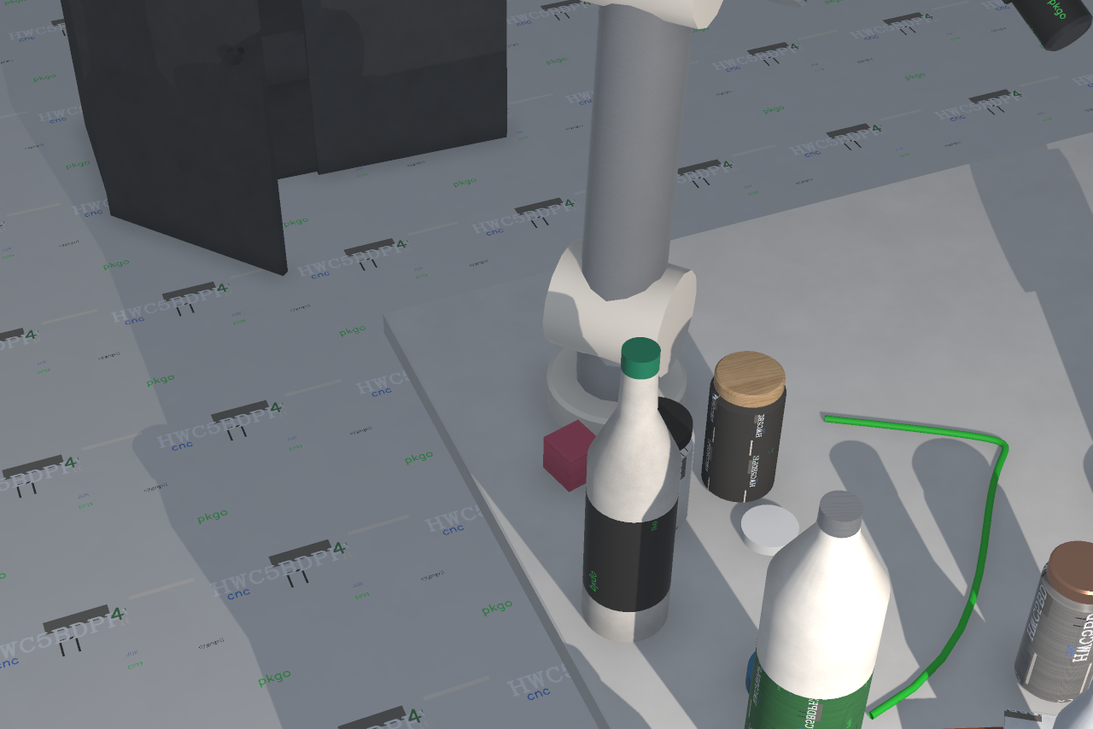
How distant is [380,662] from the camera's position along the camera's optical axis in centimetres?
229.0

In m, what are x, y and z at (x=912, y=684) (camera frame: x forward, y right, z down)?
(1.449, 0.307, 0.268)

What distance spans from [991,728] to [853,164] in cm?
192.2

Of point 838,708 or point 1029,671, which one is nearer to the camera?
point 838,708

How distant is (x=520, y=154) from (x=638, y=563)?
6.031 feet

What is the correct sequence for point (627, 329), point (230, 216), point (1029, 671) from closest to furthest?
point (1029, 671) → point (627, 329) → point (230, 216)

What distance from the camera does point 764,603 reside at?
124.3cm

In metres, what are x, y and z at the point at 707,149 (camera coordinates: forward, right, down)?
(3.190, 0.297, -0.396)

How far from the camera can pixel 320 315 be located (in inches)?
111.12

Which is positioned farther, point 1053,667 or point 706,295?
point 706,295

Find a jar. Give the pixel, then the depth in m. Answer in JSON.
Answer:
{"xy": [744, 426], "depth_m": 1.541}

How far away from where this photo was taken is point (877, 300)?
183.8cm

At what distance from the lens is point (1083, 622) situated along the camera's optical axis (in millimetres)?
1369

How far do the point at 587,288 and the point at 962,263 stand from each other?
511mm

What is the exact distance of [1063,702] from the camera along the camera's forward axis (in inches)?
56.54

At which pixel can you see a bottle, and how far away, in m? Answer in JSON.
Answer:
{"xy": [820, 625], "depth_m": 1.201}

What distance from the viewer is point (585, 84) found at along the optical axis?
335.0cm

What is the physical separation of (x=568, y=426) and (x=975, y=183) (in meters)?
0.659

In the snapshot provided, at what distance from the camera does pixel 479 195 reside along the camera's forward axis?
3074mm
